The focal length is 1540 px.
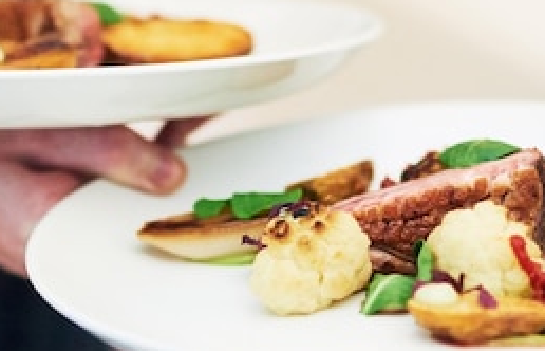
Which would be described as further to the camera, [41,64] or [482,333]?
[41,64]

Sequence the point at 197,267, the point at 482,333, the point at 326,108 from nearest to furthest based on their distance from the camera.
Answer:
the point at 482,333 < the point at 197,267 < the point at 326,108

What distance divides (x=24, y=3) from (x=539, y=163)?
244 millimetres

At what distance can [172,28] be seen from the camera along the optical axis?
651 mm

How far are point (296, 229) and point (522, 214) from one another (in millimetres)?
89

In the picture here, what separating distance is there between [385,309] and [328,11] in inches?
9.1

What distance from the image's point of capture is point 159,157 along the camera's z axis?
657 millimetres

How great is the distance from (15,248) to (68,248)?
0.10 metres

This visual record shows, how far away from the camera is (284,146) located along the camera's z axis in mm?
705

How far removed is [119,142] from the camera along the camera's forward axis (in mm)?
649

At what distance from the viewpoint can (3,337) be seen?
1117mm

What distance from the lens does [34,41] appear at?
0.66 metres

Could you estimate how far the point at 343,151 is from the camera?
704mm

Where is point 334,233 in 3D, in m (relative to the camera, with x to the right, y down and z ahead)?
(0.02, 0.02, 0.55)

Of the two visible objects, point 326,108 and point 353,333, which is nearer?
point 353,333

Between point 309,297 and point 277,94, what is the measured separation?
0.43 feet

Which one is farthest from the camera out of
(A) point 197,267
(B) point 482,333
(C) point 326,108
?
(C) point 326,108

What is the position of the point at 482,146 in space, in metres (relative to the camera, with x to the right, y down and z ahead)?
(0.08, -0.01, 0.61)

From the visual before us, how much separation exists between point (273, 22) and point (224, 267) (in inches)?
8.3

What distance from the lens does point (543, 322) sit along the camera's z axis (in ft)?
1.67

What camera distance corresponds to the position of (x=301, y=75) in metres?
0.63

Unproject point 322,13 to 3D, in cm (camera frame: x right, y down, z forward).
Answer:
(2, -8, 74)
